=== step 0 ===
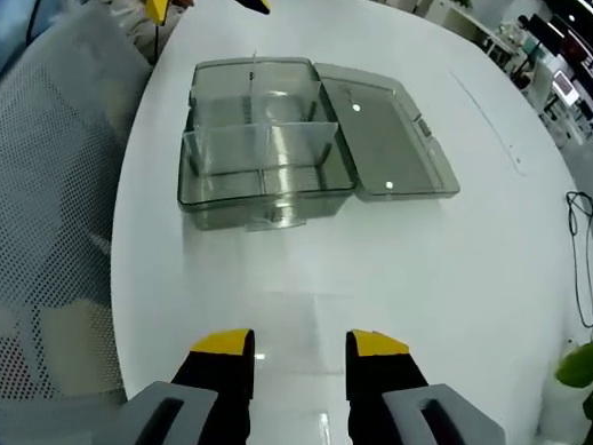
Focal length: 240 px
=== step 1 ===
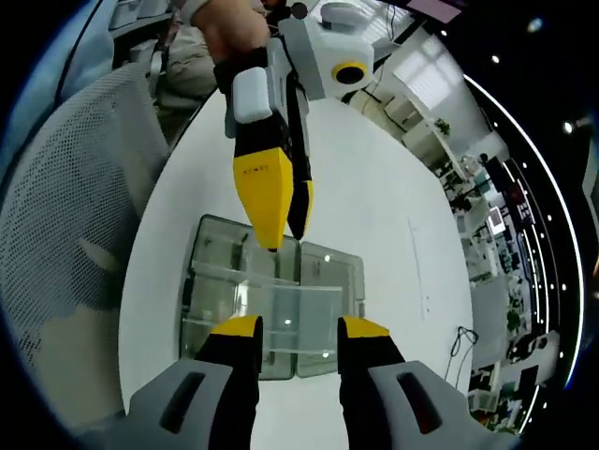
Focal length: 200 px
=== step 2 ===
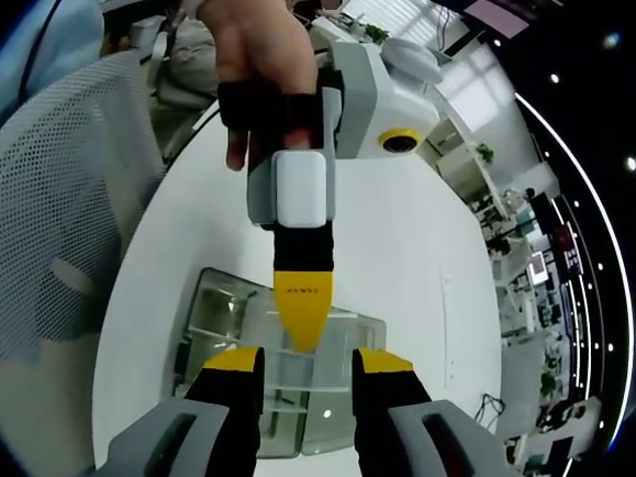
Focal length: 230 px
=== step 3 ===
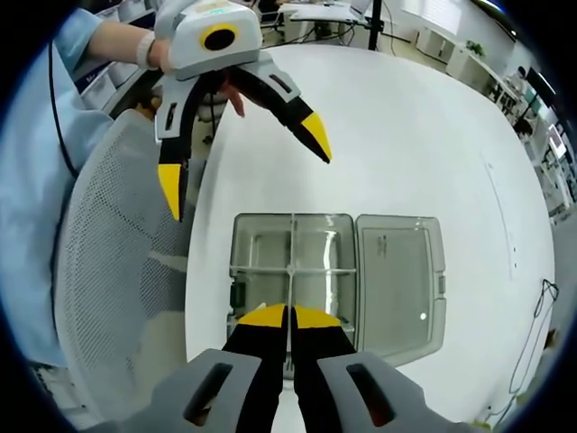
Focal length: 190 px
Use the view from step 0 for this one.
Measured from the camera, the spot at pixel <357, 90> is 22.7 centimetres away.
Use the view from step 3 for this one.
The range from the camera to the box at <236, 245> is 17.7 centimetres.
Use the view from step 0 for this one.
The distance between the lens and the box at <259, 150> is 18.0 centimetres.
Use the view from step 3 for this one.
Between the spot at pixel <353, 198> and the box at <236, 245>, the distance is 15.2 centimetres.
